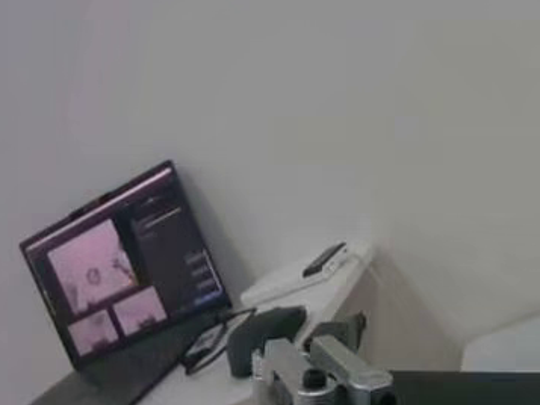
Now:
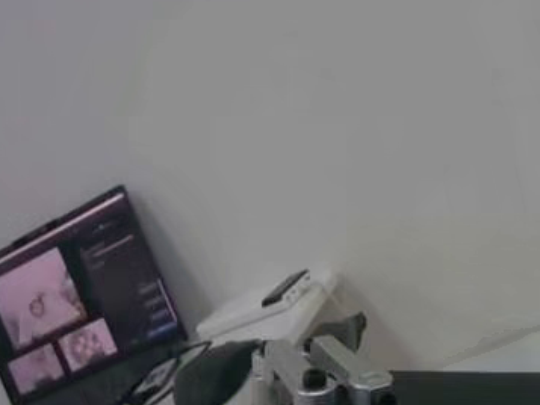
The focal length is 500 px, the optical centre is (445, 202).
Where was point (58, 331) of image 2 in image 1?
[112, 298]
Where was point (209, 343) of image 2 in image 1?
[254, 310]
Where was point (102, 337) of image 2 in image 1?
[152, 304]
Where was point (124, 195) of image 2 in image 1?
[172, 170]
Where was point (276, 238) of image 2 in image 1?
[315, 211]
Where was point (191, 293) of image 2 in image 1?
[235, 263]
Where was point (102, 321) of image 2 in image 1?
[152, 289]
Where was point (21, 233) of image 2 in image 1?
[78, 205]
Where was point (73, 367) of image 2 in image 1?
[126, 332]
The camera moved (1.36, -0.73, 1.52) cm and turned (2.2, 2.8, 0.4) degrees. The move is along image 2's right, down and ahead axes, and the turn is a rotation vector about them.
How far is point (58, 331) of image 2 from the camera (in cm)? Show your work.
Match in image 1: (112, 298)
Lens distortion: too large to triangulate
Estimated depth ~ 76.8 cm
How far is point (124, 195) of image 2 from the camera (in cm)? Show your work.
Match in image 1: (172, 170)
Lens distortion: small
Without the rotation = (172, 170) rotated by (-2.2, -2.8, -0.4) degrees = (140, 191)
Shift in x = 140 - 124 = 16 px
Pixels from centre = 140 - 445 = -305 px
Depth = (focal length * move right - pixels from centre * move ahead) / shift = (500 * 1.36 - (-305) * 1.52) / 16 = (680 - (-463.6)) / 16 = 1143.6 / 16 = 71.5 cm
